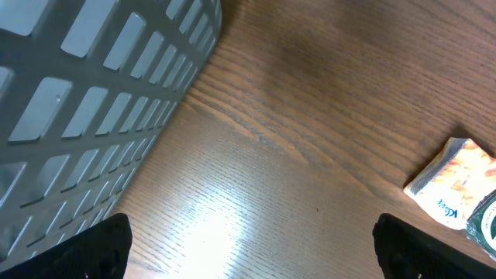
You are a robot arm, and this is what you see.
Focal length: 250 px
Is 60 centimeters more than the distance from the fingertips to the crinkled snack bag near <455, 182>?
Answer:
Yep.
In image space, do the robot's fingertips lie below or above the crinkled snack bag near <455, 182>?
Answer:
The robot's fingertips appear below the crinkled snack bag near <455, 182> in the camera image.
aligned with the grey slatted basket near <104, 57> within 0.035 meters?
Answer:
Nope.
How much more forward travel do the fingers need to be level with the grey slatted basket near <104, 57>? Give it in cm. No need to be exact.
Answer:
5 centimeters or so.
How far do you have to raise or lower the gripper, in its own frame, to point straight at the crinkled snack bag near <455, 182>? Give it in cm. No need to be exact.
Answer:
Shift 6 centimeters down.
